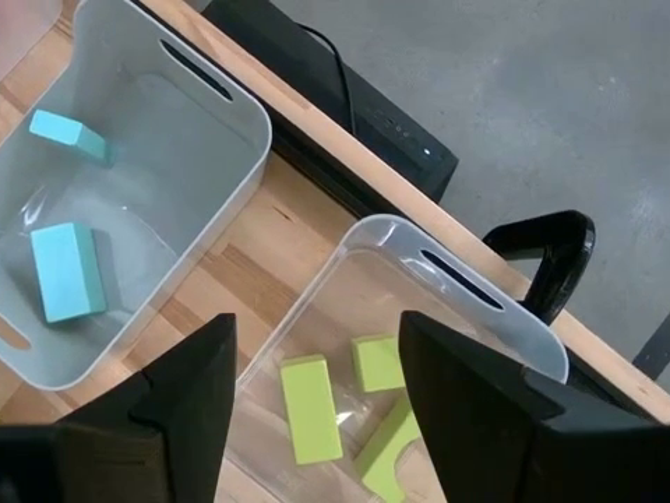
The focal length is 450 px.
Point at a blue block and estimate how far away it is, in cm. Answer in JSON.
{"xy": [63, 243], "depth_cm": 29.1}
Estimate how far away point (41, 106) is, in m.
0.279
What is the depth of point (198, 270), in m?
0.325
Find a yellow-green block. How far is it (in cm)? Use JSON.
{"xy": [314, 432], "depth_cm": 28.1}
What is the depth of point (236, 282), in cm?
32.4
